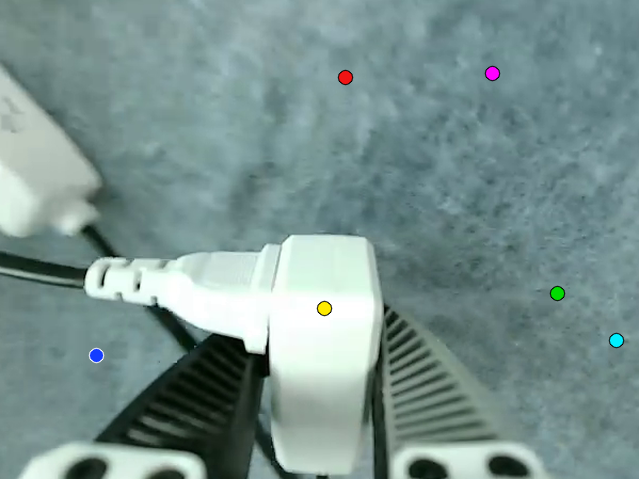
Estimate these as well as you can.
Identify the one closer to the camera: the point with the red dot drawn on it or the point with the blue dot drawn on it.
The nearer to the camera, of the point with the red dot drawn on it and the point with the blue dot drawn on it, is the point with the red dot drawn on it.
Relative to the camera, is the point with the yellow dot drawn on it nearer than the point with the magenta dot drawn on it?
Yep
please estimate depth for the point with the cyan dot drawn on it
The z-distance from the camera to the point with the cyan dot drawn on it is 15.1 centimetres.
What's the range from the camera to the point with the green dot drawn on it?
The z-distance from the camera to the point with the green dot drawn on it is 14.6 centimetres.
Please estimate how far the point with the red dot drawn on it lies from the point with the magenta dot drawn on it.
Measured point to point, the point with the red dot drawn on it and the point with the magenta dot drawn on it are 3.8 centimetres apart.
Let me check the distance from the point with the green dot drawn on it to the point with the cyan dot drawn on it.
The point with the cyan dot drawn on it lies at a distance from the point with the green dot drawn on it of about 2.5 centimetres.
